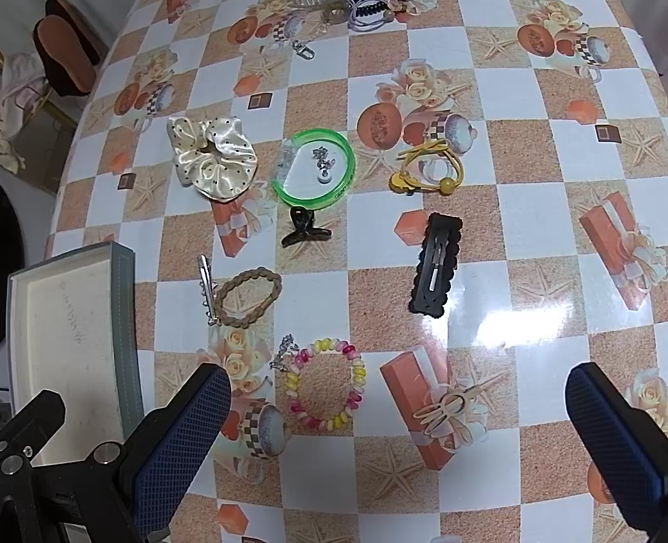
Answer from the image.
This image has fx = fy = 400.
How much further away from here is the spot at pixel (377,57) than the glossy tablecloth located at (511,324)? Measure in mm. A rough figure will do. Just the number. 87
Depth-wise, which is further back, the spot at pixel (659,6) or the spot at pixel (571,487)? spot at pixel (659,6)
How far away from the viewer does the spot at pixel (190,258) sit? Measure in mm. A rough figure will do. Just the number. 363
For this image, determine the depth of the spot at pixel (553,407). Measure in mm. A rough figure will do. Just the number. 259
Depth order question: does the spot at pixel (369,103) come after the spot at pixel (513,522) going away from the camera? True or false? True
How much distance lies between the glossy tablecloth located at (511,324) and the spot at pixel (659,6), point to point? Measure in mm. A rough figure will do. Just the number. 1035
